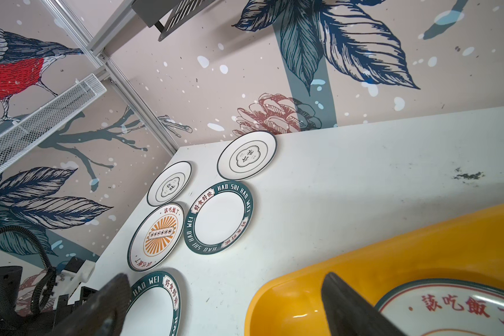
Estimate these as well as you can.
fingertips → the lettered plate at <150, 324> - 0.378 m.
lateral correction for the rim-lettered plate at <220, 214> - Left.
the rim-lettered plate at <220, 214> camera range - 0.460 m.
